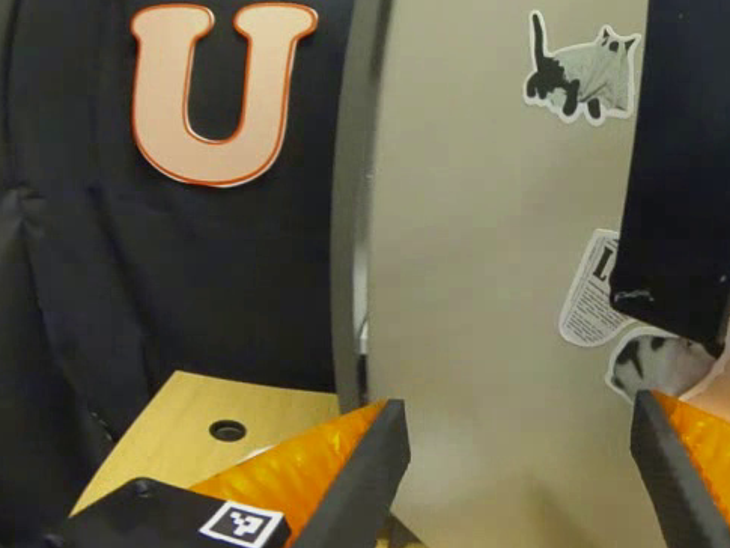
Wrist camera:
**Question:** what's the gap in depth from point (369, 181) to point (277, 348)
Answer in m. Reply in plain English.
**Answer:** Around 0.561 metres, I think.

**Question:** Which is more close to camera, point (142, 89) or point (684, 497)? Reply in plain English.
**Answer:** Point (684, 497) is the nearer one.

**Question:** Tell me how far into the scene point (685, 450) sits, measured from the camera. Answer in m. Reply in plain English.
**Answer:** 0.095 metres, roughly.

**Question:** Point (176, 23) — depth? Answer in m. Reply in plain English.
**Answer:** The depth is 0.605 metres.

**Question:** How far from the camera would you say point (261, 402) is? Answer in m. Reply in plain English.
**Answer:** Its depth is about 0.808 metres.

**Question:** what is distance between point (277, 348) and point (176, 23)
Answer in m. Reply in plain English.
**Answer:** 0.615 metres

